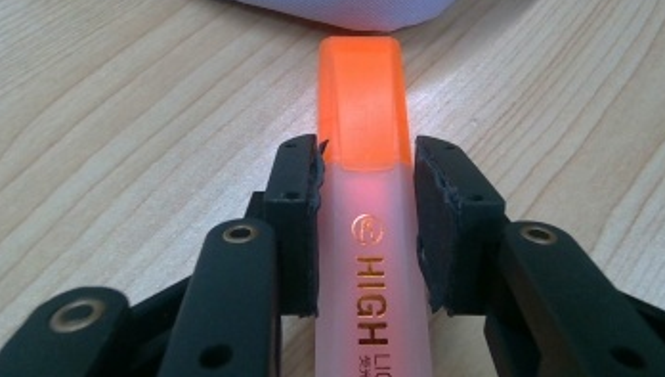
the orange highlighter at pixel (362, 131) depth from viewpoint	10 cm
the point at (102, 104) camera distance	12 cm
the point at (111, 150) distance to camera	12 cm
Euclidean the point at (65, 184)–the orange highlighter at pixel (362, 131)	8 cm
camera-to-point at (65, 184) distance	11 cm
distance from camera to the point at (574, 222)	11 cm
